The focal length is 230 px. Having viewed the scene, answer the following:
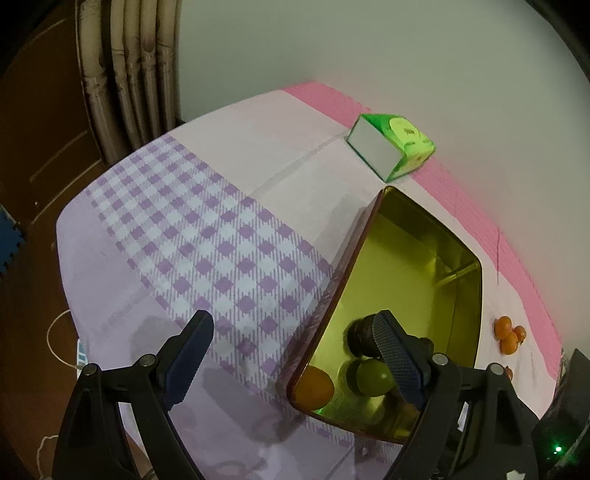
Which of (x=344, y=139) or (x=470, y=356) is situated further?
(x=344, y=139)

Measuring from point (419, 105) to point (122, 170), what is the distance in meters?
0.528

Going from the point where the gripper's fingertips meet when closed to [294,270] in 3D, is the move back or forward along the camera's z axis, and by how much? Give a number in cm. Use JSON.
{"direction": "forward", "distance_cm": 7.6}

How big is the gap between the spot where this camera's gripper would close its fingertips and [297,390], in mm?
59

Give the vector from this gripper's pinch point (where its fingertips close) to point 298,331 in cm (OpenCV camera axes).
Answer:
(0.5, 3.3, 5.3)

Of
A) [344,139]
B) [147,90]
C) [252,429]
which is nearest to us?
[252,429]

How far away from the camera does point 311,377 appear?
0.459 feet

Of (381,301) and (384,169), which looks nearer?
(381,301)

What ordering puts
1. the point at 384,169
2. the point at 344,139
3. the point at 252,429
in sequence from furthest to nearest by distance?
the point at 344,139
the point at 384,169
the point at 252,429

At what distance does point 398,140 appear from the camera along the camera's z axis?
10.31 inches

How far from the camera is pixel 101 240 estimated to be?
16.8 cm

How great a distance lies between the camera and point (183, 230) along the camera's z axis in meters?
0.197

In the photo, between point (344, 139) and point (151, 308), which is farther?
point (344, 139)

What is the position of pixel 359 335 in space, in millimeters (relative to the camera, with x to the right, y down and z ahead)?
(56, 71, 178)

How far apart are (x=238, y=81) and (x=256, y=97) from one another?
358 millimetres

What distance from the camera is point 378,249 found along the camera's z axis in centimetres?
24.2

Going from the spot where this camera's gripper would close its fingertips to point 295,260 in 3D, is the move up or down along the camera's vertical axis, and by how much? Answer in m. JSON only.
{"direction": "up", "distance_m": 0.026}

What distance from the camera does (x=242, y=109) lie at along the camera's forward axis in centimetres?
30.6

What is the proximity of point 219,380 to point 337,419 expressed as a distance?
10.5 centimetres

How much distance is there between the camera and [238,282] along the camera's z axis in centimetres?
18.9

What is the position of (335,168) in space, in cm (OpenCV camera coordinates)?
(5.5, -10.9, 28.6)

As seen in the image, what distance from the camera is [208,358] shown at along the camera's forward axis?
6.11 inches

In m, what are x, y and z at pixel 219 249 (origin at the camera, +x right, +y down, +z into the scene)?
(-0.067, -0.001, 0.198)

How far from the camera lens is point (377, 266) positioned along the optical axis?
0.231 m

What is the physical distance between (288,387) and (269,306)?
0.250 ft

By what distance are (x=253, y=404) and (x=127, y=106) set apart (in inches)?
39.63

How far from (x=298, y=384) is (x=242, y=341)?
5.8cm
